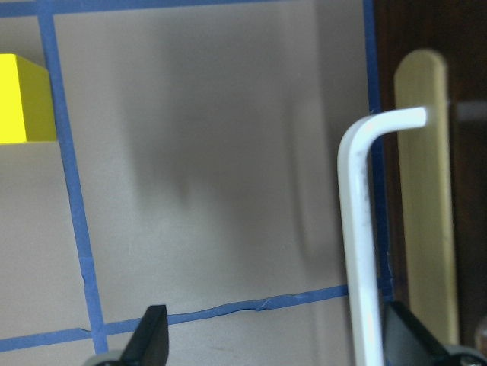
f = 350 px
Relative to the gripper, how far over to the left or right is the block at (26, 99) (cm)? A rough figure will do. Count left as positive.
15

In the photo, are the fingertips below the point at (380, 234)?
yes

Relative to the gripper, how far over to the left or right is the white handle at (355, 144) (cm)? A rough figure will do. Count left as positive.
-3

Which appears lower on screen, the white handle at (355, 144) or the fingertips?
the fingertips

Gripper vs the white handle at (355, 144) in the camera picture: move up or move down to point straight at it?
up

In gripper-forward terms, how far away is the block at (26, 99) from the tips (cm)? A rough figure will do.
6

